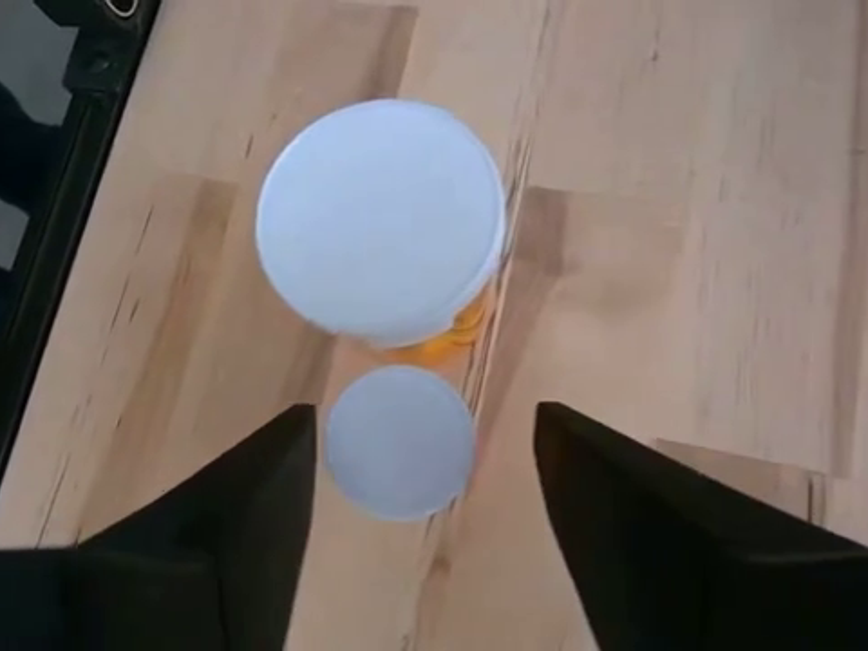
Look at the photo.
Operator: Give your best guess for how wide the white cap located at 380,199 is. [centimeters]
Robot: 4.1 centimeters.
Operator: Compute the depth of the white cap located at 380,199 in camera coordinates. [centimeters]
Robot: 9.7 centimeters.
